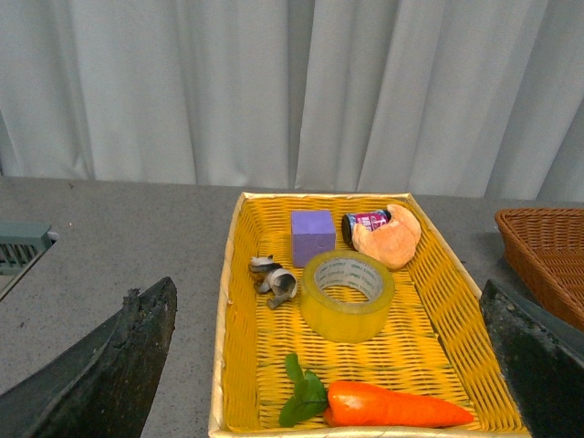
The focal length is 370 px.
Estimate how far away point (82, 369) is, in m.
0.066
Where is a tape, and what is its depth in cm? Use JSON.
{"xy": [339, 321], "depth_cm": 39.9}
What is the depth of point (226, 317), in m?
0.360
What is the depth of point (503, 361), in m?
0.089
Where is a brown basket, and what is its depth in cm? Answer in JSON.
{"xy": [542, 237], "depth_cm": 58.0}
